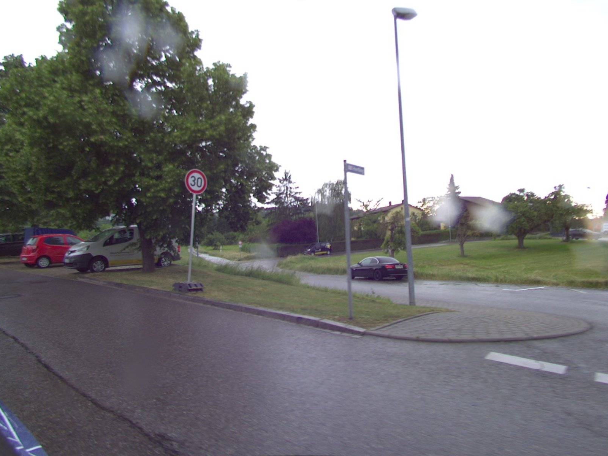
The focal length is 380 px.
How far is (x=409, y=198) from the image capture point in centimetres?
1023

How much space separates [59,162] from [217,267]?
24.1 feet

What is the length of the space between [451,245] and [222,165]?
54160mm

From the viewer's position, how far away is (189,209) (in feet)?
37.1

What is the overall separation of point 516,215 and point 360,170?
43.2 metres

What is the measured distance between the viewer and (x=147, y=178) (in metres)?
10.5

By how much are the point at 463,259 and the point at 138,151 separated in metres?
36.5

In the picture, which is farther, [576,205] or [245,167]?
[576,205]

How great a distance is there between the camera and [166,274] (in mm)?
13687

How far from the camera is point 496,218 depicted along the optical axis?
146ft

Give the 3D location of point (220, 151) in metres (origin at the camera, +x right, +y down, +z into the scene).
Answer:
(-2.71, -2.42, 12.38)

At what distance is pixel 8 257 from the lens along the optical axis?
24.9 m

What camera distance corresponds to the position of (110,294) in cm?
963

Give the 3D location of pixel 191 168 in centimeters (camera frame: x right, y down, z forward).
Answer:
(-339, -174, 1141)

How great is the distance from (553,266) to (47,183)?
114 feet

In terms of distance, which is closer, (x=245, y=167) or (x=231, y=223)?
(x=245, y=167)

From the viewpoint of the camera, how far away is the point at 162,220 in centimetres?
1149

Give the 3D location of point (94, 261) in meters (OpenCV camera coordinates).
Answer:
(-8.01, 1.24, 14.44)

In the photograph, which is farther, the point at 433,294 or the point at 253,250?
the point at 253,250

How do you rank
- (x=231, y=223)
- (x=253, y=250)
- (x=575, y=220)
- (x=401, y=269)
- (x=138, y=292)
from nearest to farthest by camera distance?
(x=138, y=292), (x=231, y=223), (x=401, y=269), (x=575, y=220), (x=253, y=250)

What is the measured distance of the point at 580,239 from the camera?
5337 cm

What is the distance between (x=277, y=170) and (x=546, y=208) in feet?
134

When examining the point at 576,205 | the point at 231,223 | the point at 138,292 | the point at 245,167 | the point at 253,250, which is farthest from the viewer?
the point at 253,250
